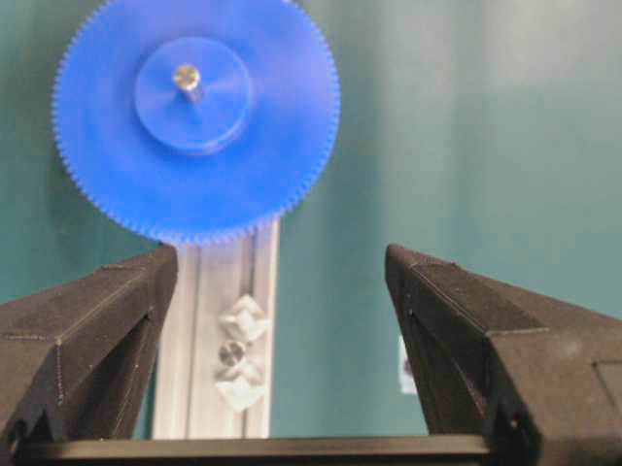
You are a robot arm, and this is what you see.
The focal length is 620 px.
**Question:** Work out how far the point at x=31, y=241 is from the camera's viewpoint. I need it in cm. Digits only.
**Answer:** 37.1

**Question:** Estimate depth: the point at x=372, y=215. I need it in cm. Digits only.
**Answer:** 37.7

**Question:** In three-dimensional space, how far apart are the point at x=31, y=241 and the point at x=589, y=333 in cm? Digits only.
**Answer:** 34.5

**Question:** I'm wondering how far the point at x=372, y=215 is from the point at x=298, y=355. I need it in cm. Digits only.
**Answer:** 9.5

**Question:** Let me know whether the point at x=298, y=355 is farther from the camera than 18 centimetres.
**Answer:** Yes.

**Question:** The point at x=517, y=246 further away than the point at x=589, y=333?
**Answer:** Yes.

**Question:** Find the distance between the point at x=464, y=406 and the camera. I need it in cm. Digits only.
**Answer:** 12.6

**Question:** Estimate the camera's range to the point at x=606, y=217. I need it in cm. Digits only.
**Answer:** 38.1

